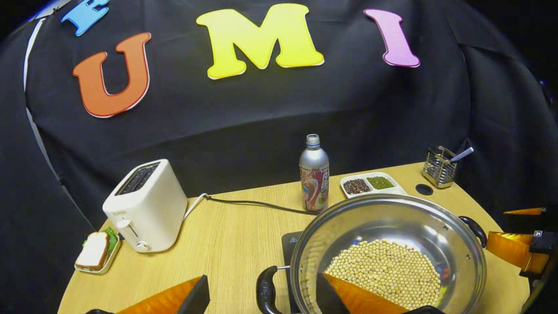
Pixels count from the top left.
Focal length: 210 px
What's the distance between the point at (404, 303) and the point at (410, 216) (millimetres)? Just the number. 153
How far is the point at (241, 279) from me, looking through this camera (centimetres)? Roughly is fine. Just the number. 29
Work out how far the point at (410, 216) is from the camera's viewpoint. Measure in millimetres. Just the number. 272
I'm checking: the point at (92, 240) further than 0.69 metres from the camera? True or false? False.
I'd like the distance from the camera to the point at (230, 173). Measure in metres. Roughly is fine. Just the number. 0.62
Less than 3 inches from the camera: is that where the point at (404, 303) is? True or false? False.
